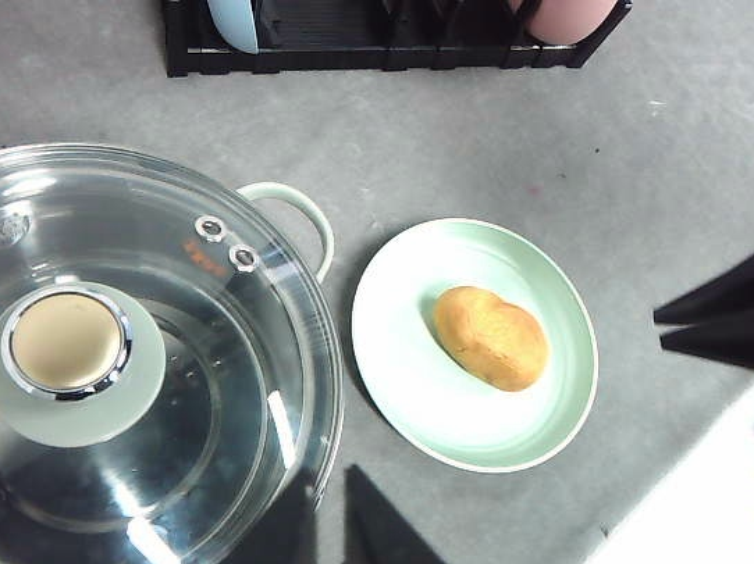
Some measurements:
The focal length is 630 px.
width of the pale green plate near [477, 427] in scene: 205 mm.
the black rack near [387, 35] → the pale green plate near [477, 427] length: 350 mm.
